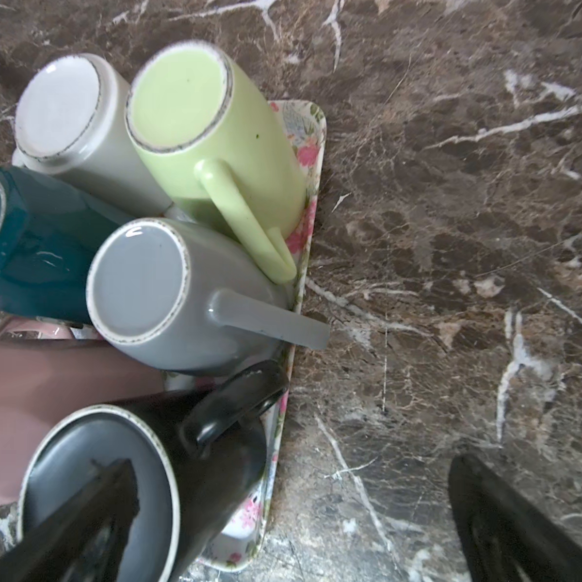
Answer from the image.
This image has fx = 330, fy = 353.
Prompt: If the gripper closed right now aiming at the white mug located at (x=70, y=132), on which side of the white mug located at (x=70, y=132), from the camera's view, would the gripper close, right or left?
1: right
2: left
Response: 1: right

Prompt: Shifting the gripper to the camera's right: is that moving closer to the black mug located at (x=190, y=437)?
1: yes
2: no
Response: 2: no

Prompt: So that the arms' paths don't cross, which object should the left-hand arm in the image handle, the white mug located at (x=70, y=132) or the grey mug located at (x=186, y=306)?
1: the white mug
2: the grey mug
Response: 1: the white mug

